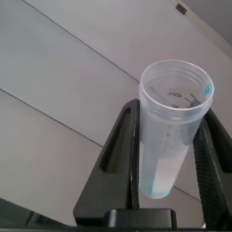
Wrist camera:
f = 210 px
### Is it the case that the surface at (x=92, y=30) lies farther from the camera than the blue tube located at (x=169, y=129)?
yep

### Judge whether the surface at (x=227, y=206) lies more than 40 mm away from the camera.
yep

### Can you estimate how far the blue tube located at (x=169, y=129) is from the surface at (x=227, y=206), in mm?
42 mm

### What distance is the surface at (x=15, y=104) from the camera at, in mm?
1084 mm

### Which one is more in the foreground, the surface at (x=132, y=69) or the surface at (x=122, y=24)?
the surface at (x=122, y=24)

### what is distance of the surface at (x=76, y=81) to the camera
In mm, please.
1069 mm

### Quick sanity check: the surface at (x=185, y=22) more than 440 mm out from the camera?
yep

